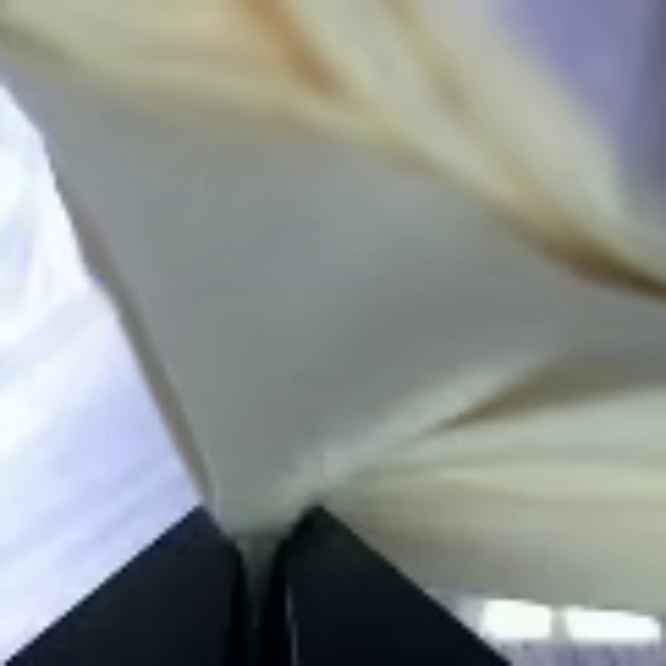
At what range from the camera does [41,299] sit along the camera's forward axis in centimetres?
39.7

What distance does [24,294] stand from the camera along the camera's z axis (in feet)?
1.293

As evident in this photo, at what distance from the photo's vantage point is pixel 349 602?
131mm

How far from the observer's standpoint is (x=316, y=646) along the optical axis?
121 mm

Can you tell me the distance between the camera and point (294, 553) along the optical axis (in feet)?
0.476

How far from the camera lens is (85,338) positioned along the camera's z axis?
0.407 m
